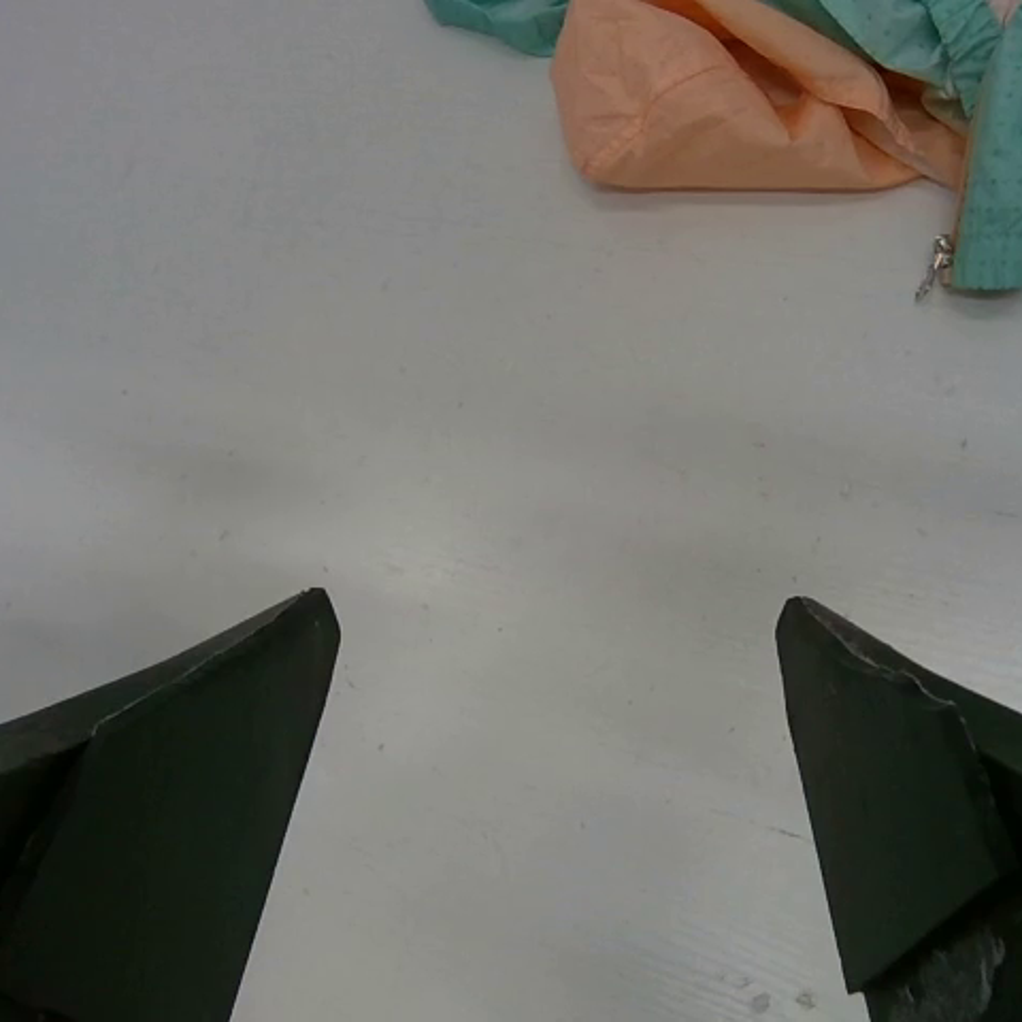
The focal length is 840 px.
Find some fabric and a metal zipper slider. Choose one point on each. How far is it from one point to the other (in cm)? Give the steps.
Fabric: pixel (682, 94), depth ≈ 34.1 cm
Metal zipper slider: pixel (942, 256), depth ≈ 33.9 cm
Difference across the image ≈ 12.6 cm
Depth difference = 34.1 - 33.9 = 0.2 cm
Distance = √(difference across the image² + depth difference²) = √(12.6² + 0.2²) = 12.6 cm
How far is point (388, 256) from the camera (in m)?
0.440
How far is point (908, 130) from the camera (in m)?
0.344
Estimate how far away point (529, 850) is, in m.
0.322
